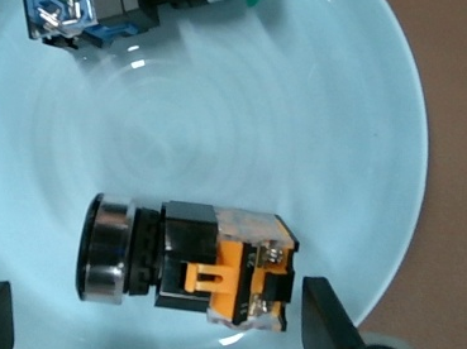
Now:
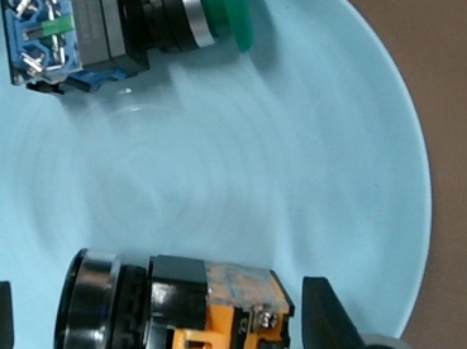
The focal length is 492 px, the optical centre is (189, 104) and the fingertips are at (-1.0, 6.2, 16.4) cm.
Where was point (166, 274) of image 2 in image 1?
[178, 216]
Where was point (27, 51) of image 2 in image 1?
[43, 6]
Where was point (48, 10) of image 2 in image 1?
out of view
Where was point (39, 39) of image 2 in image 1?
out of view
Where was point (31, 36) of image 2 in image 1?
out of view
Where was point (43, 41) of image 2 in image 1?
out of view
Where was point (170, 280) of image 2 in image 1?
[182, 220]
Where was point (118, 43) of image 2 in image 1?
out of view
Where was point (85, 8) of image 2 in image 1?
out of view
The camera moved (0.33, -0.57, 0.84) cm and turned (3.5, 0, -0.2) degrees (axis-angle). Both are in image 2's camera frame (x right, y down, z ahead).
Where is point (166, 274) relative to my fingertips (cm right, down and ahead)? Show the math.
Match in image 1: (178, 216)
Lens distortion: small
With the camera's turn undone = (178, 216) rotated by (-3.5, 0, 0.2) degrees = (177, 248)
Parallax in y = 248 - 274 = -26 px
Pixels from centre = 248 - 104 = 144 px
Depth = (focal length * move down - pixels from centre * move ahead) / parallax = (492 * (-0.57) - 144 * 0.84) / (-26) = (-280.44 - 120.96) / (-26) = -401.4 / (-26) = 15.4 cm
Right of the camera = (x - centre x) * depth / focal length = (166 - 189) * 15.4 / 492 = -0.7 cm
Down from the camera = (y - centre y) * depth / focal length = (274 - 104) * 15.4 / 492 = 5.3 cm
From the fingertips = (right, down, depth) - fingertips = (-0.7, 5.3, 15.4) - (-1.0, 6.2, 16.4) = (0.3, -0.9, -1.0) cm
If I closed now, would that point be between the fingertips? yes
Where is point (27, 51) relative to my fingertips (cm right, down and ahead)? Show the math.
Match in image 1: (43, 6)
Lens distortion: small
With the camera's turn undone = (43, 6) rotated by (-3.5, 0, 0.2) degrees = (45, 36)
Parallax in x = 45 - 27 = 18 px
Pixels from centre = 45 - 189 = -144 px
Depth = (focal length * move right - pixels from centre * move ahead) / parallax = (492 * 0.33 - (-144) * 0.84) / 18 = (162.36 - (-120.96)) / 18 = 283.32 / 18 = 15.7 cm
Right of the camera = (x - centre x) * depth / focal length = (27 - 189) * 15.7 / 492 = -5.2 cm
Down from the camera = (y - centre y) * depth / focal length = (51 - 104) * 15.7 / 492 = -1.7 cm
From the fingertips = (right, down, depth) - fingertips = (-5.2, -1.7, 15.7) - (-1.0, 6.2, 16.4) = (-4.2, -7.9, -0.7) cm
If I closed now, would that point be between the fingertips? no
